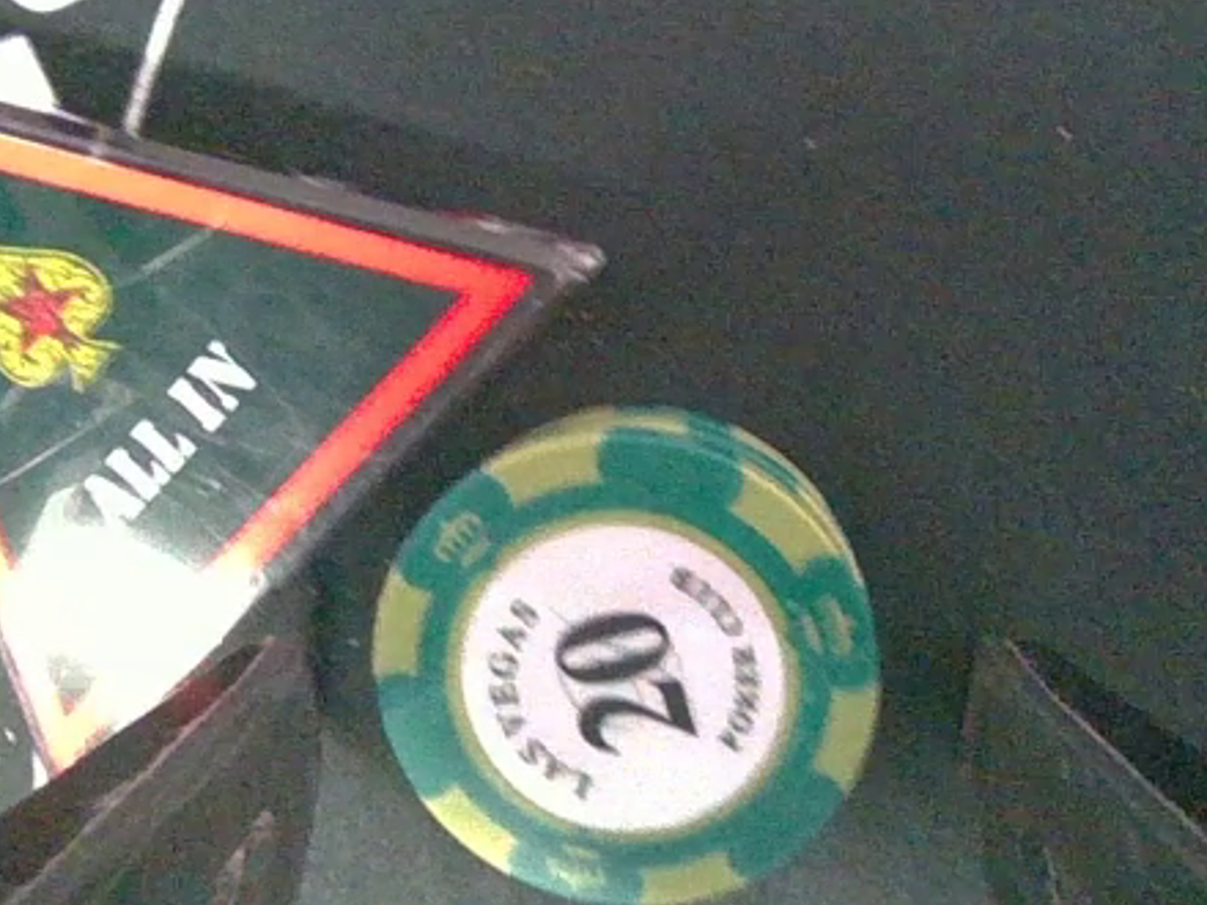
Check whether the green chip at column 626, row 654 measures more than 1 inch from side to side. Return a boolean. True
